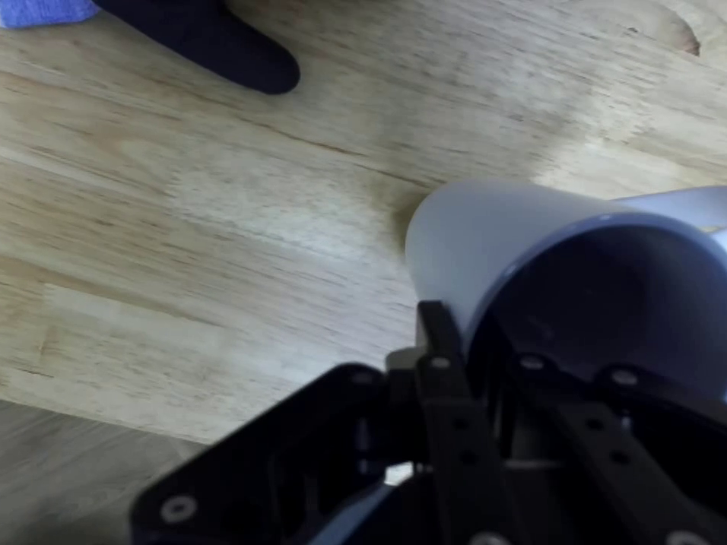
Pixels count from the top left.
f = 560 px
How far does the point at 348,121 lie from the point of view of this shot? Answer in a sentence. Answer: The photo places the point at 348,121 at a depth of 27.3 cm.
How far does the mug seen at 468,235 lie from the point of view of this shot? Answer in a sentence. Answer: The photo places the mug seen at 468,235 at a depth of 18.6 cm.
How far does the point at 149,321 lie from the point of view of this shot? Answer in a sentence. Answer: The photo places the point at 149,321 at a depth of 29.0 cm.
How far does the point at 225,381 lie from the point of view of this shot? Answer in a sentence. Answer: The photo places the point at 225,381 at a depth of 30.3 cm.
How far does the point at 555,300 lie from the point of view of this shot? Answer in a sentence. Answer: The photo places the point at 555,300 at a depth of 23.8 cm.
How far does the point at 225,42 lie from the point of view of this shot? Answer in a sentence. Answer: The photo places the point at 225,42 at a depth of 24.5 cm.
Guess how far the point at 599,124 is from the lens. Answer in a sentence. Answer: The distance between the lens and the point at 599,124 is 28.6 cm.
